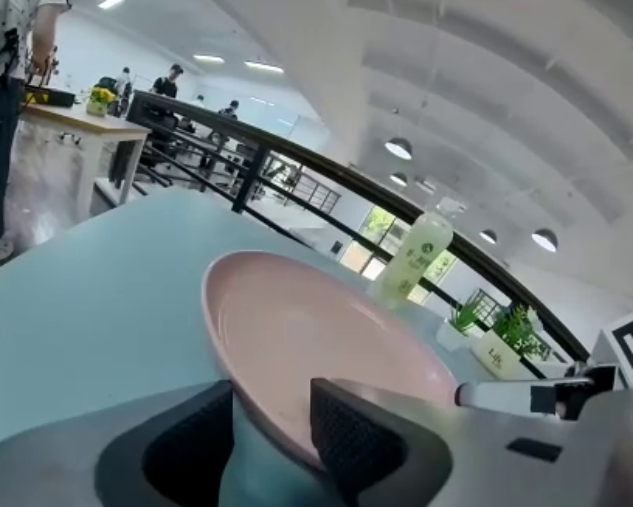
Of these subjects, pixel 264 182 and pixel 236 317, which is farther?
pixel 264 182

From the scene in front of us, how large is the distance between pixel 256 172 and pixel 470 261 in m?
1.039

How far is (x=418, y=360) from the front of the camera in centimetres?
19.3

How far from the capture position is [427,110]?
12.616ft

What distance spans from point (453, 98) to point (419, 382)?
461.5 cm

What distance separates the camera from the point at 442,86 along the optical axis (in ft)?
10.555

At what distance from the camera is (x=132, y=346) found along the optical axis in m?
0.107

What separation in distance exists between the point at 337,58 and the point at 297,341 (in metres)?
4.050

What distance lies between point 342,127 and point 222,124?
13.587 ft

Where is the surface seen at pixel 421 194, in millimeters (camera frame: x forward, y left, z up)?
(5753, -2624, 1460)

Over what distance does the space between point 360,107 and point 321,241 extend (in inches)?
115.13

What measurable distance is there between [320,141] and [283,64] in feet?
8.043

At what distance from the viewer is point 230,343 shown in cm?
12.9

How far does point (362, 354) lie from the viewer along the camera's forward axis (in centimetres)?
18.6

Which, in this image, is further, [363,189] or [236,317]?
[363,189]

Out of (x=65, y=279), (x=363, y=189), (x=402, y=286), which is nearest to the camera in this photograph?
(x=65, y=279)

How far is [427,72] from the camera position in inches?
123.47

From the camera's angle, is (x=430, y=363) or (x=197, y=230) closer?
(x=430, y=363)

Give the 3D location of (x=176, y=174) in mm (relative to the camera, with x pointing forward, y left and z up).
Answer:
(2384, 1618, 972)

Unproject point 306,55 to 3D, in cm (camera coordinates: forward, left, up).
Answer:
(253.3, 1.7, 253.4)

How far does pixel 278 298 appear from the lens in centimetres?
17.9

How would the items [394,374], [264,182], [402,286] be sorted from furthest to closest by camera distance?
[264,182], [402,286], [394,374]

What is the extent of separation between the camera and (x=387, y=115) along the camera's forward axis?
4.498m
